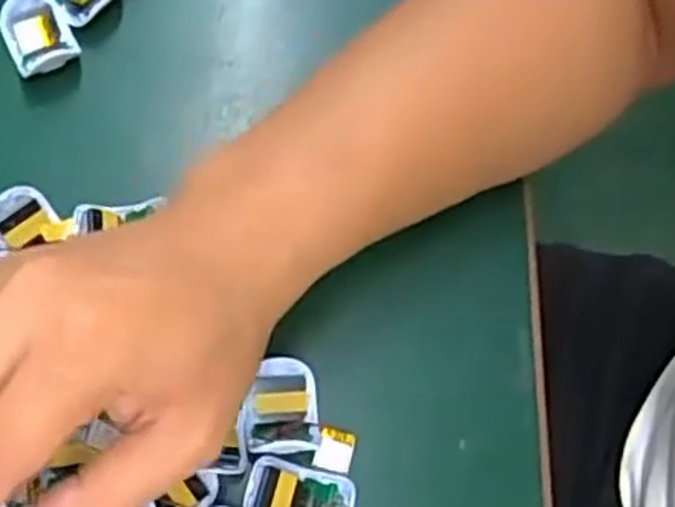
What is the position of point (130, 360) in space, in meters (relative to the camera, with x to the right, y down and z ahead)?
(-0.059, 0.031, 0.245)

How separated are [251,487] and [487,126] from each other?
0.168 meters

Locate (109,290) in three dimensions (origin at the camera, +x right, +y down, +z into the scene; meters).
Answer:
(-0.066, 0.011, 0.247)

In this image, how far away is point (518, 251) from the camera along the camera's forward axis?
0.404 metres

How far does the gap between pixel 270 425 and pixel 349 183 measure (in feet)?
0.370

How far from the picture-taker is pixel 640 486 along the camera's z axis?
469mm

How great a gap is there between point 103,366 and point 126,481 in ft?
0.140

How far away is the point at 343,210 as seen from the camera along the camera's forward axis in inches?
12.50

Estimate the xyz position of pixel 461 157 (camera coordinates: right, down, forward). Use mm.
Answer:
(46, -36, 357)

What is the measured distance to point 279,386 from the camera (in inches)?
14.56

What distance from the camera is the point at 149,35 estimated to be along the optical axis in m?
0.432

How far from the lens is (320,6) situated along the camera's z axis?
44.8 centimetres

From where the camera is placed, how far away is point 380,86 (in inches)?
13.50

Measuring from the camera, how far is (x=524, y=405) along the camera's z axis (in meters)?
0.391

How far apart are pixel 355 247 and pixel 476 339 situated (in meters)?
0.089

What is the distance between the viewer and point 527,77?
0.362m
